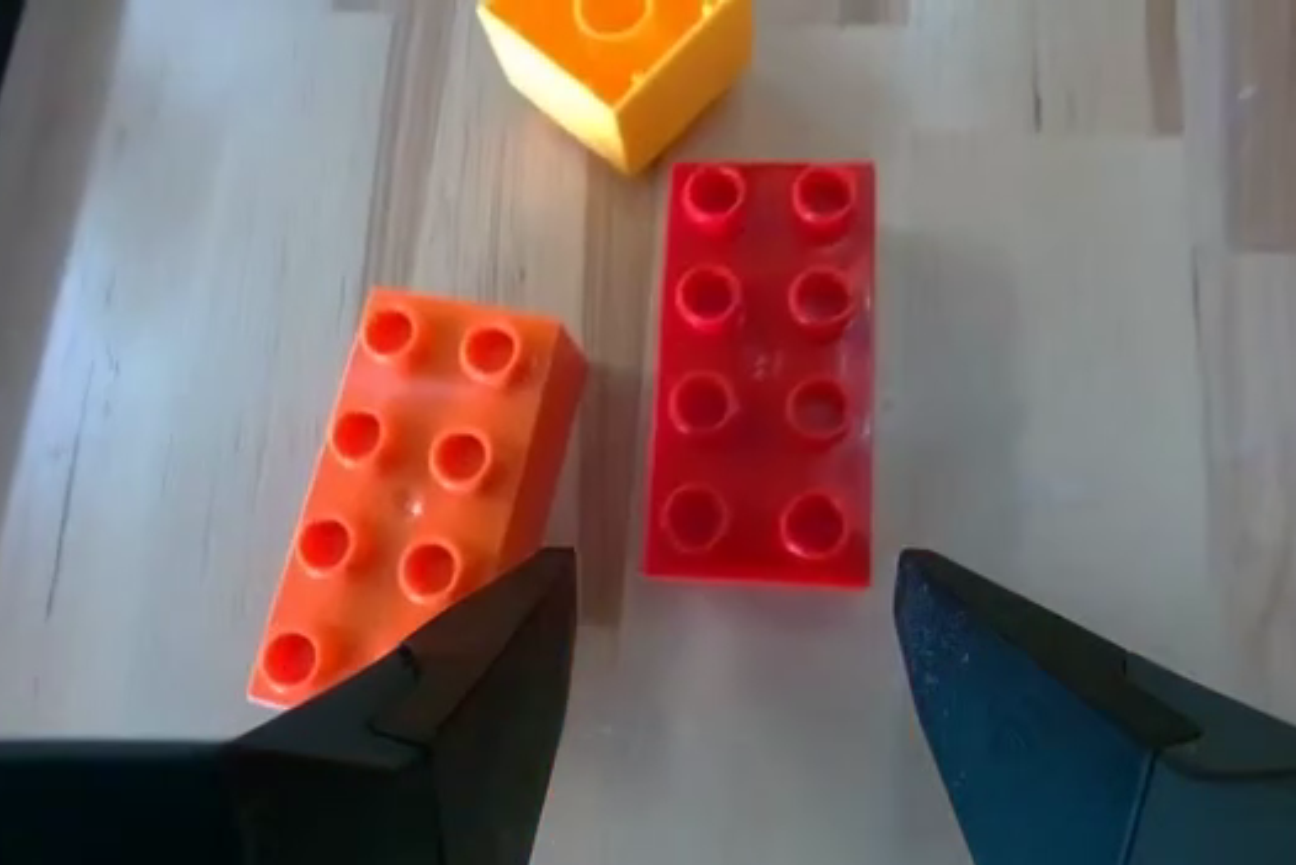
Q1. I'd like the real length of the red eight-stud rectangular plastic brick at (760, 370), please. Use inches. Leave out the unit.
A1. 2.4

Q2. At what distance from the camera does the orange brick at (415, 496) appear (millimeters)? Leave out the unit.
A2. 114

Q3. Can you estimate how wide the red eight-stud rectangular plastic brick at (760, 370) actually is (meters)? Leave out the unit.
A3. 0.030

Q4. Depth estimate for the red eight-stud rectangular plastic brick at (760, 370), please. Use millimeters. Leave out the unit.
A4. 113

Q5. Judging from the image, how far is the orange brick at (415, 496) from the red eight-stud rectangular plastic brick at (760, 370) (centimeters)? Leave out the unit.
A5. 5.2

